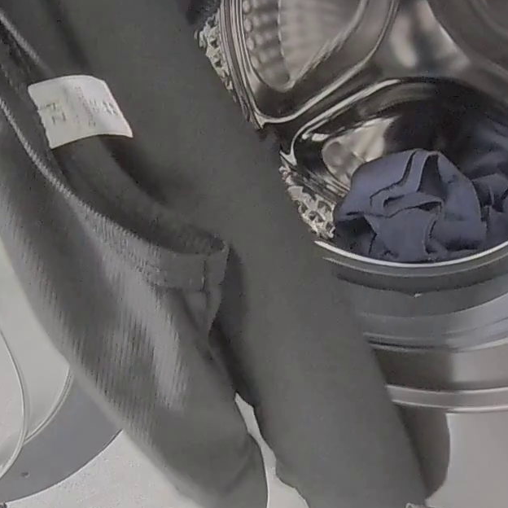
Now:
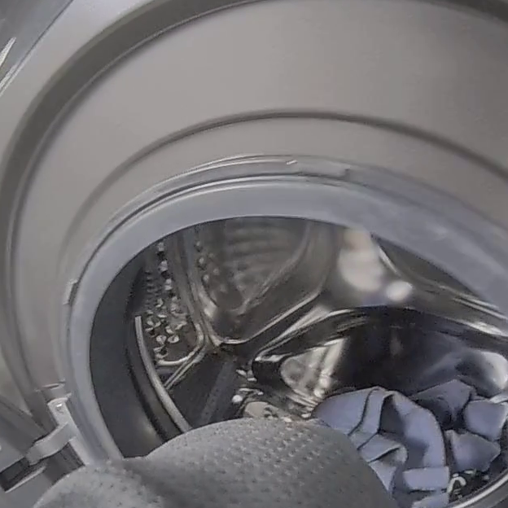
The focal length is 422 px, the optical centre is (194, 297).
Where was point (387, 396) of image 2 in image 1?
[431, 156]
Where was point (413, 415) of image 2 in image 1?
[454, 183]
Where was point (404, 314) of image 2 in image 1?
[452, 91]
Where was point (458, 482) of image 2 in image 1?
[493, 246]
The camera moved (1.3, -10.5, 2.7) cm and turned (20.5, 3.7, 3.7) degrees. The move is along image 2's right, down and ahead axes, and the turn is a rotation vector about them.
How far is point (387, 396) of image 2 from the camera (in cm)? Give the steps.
Match in image 1: (431, 156)
Lens distortion: too large to triangulate
Estimated depth ~ 37.8 cm
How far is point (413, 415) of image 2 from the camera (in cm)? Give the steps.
Match in image 1: (454, 183)
Lens distortion: too large to triangulate
Estimated depth ~ 37.8 cm
